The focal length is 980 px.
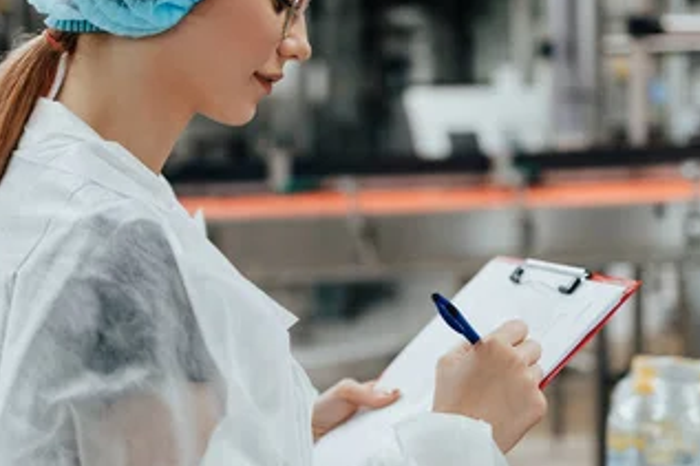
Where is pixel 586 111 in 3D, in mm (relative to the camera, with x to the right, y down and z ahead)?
(1013, -521, 4195)

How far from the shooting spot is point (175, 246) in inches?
31.9

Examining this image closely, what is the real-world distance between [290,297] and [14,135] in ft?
18.0

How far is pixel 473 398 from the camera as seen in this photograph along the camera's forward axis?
93 cm

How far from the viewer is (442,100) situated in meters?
5.29

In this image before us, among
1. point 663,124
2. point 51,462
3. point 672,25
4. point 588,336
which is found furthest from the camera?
point 663,124

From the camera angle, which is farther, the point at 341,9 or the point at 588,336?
the point at 341,9

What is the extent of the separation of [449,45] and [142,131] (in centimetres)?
869

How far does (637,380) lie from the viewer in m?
1.57

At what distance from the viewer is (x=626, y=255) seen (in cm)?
307

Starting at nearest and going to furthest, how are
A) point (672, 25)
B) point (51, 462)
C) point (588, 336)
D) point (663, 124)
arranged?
point (51, 462)
point (588, 336)
point (672, 25)
point (663, 124)

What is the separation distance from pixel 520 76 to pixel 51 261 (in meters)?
7.42

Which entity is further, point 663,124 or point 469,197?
point 663,124

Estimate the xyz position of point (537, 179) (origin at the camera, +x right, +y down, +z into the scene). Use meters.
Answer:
(0.64, -0.18, 3.34)

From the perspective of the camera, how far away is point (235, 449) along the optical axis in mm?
793

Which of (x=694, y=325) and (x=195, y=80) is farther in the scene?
(x=694, y=325)

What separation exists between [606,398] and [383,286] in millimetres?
3813

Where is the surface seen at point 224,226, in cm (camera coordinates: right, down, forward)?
(-39, -2, 308)

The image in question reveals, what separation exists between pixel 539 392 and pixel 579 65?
3.49m

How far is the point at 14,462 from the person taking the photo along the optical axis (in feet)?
2.67

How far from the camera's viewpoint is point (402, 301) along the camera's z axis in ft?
24.2

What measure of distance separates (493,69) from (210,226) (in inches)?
265

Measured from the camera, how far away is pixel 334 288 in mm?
6721
